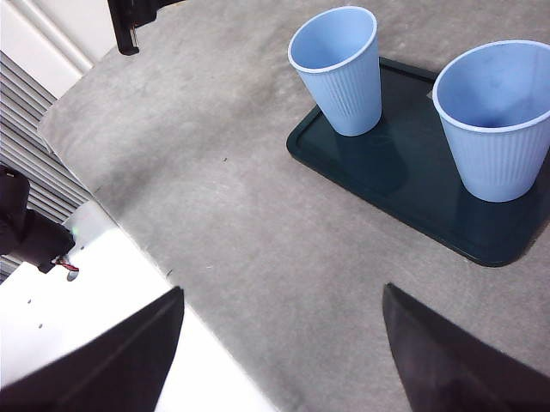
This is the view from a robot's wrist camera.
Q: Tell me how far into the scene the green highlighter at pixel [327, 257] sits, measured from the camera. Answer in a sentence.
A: I'd need a view that shows the green highlighter, and this one doesn't.
Q: please estimate depth for the tray at pixel [404, 180]
Tell me briefly.
A: 14.8 in from the camera.
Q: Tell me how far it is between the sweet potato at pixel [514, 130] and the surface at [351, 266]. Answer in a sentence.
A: This image doesn't seem to have a sweet potato in it.
Q: Looking at this photo, would you say the surface at [244, 194] is nearer to the camera than the surface at [303, 51]?
A: No
